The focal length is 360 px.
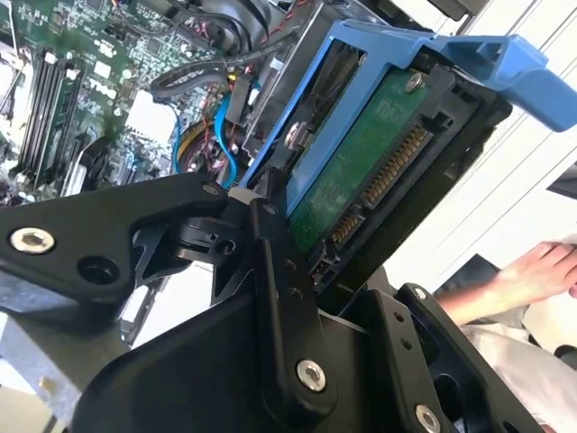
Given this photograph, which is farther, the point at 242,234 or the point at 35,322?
the point at 242,234

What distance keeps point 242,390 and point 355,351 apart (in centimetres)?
3.5

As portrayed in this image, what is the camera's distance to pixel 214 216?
0.350 ft

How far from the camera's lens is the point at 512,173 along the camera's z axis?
1.389ft

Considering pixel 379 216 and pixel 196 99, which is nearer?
pixel 379 216

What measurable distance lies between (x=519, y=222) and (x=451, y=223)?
0.198 metres

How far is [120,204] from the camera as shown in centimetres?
8.4

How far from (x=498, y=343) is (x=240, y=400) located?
2.816 feet

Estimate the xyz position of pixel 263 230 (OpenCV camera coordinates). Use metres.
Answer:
(-0.007, 0.004, 0.102)

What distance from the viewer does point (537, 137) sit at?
15.71 inches

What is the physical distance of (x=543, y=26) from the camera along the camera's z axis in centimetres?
34.1

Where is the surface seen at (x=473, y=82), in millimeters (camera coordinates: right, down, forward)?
(44, -31, 83)

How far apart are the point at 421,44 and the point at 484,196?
40.1cm

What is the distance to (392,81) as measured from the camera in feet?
0.350

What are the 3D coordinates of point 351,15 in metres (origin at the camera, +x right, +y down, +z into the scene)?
(0.037, -0.116, 0.206)

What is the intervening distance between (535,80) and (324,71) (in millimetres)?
105

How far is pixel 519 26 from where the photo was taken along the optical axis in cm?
34.2

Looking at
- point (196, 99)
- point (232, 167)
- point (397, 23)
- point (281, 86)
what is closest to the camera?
point (397, 23)

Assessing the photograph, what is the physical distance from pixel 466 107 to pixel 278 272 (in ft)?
0.197

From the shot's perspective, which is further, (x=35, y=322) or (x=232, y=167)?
(x=232, y=167)

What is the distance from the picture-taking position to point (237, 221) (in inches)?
4.41

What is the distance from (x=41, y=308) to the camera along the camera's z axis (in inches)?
2.44

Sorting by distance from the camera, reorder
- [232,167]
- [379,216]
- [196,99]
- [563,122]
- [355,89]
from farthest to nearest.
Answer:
[196,99] → [232,167] → [355,89] → [379,216] → [563,122]
